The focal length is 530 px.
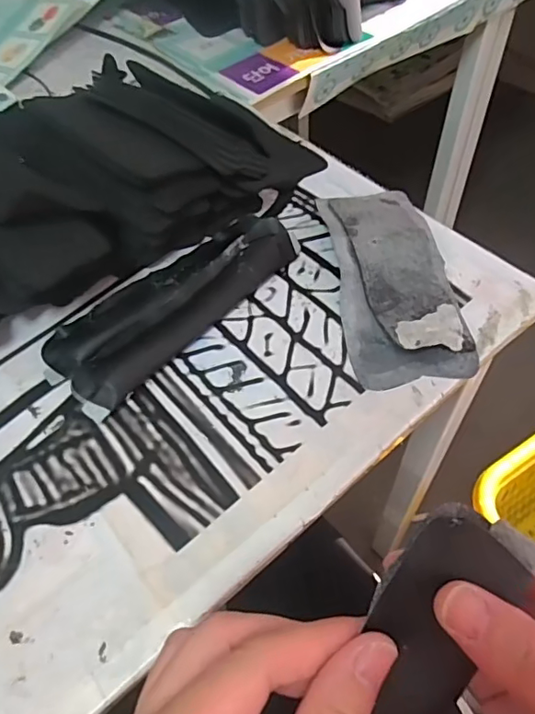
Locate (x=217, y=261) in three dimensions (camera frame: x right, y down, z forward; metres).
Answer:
(-0.044, -0.084, 0.470)

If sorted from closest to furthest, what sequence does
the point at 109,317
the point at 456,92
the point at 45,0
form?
the point at 109,317, the point at 45,0, the point at 456,92

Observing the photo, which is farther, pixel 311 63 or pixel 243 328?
pixel 311 63

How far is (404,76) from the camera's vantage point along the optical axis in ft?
7.309

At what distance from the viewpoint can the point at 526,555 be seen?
184 mm

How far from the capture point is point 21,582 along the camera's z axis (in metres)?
0.336

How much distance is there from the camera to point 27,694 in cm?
30.0

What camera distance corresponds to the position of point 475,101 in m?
1.135

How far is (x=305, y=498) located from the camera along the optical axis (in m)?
0.355

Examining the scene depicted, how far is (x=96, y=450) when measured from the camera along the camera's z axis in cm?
38.8

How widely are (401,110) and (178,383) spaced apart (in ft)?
7.554

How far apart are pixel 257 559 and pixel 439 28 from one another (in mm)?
902

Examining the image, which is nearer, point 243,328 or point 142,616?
point 142,616

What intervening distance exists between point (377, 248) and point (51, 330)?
0.290 metres

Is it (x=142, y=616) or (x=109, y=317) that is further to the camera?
(x=109, y=317)

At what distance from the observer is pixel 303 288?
1.548 feet

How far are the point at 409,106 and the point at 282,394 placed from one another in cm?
232.0

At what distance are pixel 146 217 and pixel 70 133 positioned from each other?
0.381 ft

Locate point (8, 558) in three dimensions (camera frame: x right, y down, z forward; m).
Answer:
(-0.169, 0.131, 0.347)

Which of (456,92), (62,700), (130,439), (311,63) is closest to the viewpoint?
(62,700)

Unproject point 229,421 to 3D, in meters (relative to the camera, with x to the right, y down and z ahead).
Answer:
(-0.028, 0.048, 0.393)

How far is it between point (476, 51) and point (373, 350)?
917 millimetres

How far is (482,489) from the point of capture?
2.439 feet
